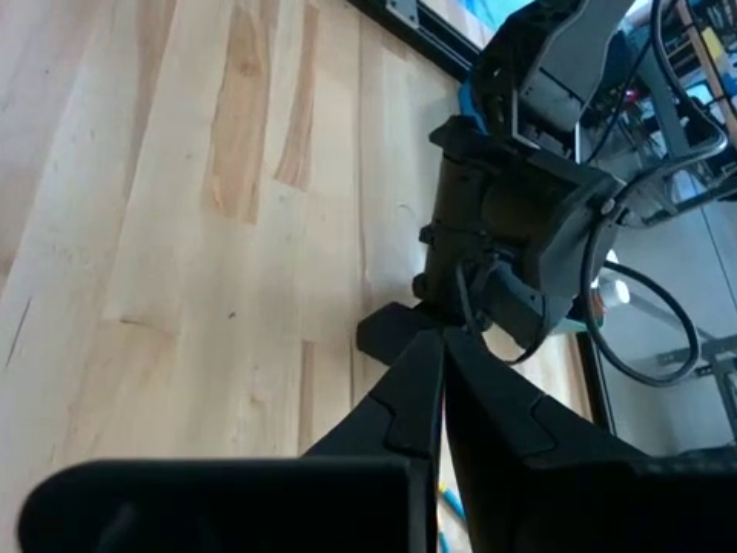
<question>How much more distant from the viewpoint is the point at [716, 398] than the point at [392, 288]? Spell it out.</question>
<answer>Two hundred seventy-four centimetres.</answer>
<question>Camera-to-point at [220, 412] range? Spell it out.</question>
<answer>Thirty-two centimetres.</answer>
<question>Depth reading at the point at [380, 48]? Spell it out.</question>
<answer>Fifty-eight centimetres.</answer>
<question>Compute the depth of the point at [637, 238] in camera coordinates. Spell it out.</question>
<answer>Three hundred fifteen centimetres.</answer>
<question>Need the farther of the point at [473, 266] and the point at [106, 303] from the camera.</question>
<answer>The point at [473, 266].</answer>
